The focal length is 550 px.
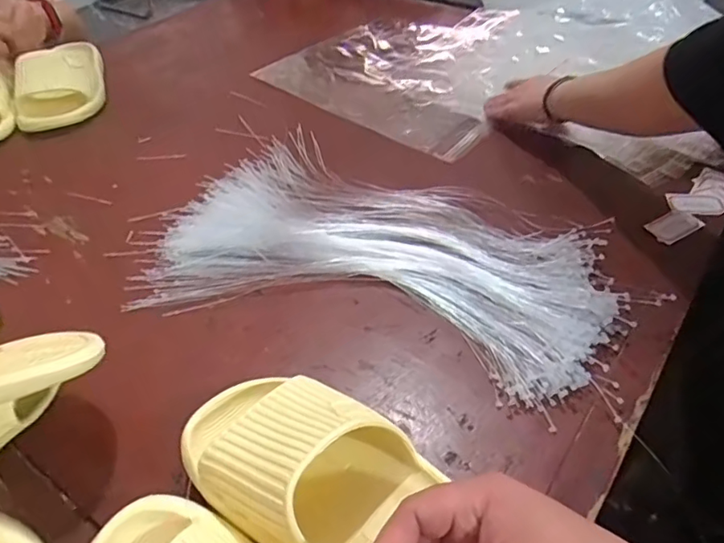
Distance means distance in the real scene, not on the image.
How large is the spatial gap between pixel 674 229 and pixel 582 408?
0.24 metres

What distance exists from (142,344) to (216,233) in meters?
0.14

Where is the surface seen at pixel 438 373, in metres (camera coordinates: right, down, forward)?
(0.061, 0.081, 0.436)

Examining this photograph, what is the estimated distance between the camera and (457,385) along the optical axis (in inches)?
16.81

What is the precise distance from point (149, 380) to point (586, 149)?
50.9 centimetres

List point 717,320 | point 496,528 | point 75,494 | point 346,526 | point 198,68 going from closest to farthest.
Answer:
point 496,528 → point 346,526 → point 75,494 → point 717,320 → point 198,68

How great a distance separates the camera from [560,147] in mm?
647

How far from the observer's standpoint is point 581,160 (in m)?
0.63

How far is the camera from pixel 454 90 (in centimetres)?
74.8

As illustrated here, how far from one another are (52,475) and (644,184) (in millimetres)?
598

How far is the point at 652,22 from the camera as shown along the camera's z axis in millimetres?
804

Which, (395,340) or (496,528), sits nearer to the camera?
(496,528)

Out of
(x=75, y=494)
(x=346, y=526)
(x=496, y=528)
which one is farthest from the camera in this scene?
(x=75, y=494)

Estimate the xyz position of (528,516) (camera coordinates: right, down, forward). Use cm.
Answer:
(8.0, 11.7, 25.9)

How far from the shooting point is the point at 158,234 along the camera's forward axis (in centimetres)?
58.2

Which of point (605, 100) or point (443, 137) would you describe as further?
point (443, 137)

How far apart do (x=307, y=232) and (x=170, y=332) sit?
0.16 meters

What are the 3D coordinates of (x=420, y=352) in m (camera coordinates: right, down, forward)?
(0.049, 0.067, 0.453)

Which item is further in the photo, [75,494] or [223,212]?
[223,212]

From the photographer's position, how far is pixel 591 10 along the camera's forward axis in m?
0.86

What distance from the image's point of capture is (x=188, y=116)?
767 mm

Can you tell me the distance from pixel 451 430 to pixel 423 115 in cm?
45.0

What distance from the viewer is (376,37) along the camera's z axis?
91.7 cm
